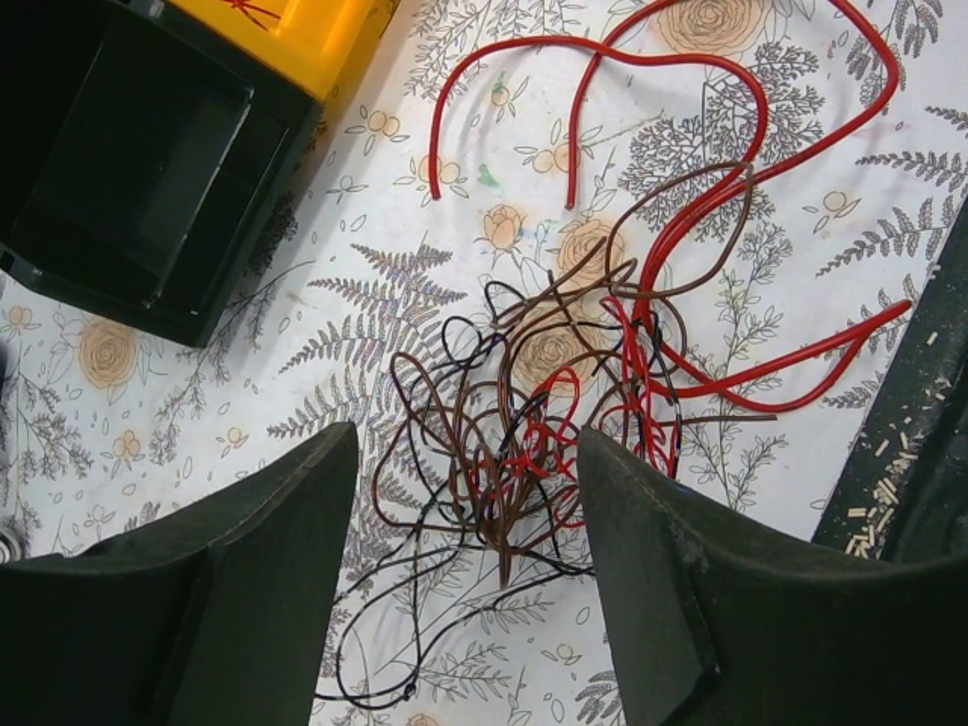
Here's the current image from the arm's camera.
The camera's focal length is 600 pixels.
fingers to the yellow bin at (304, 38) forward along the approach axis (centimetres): 17.2
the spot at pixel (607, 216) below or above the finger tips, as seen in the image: above
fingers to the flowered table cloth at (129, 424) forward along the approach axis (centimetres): 9.0
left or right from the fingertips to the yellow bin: left
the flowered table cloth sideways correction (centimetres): 17.7 left
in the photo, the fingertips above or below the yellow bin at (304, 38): below
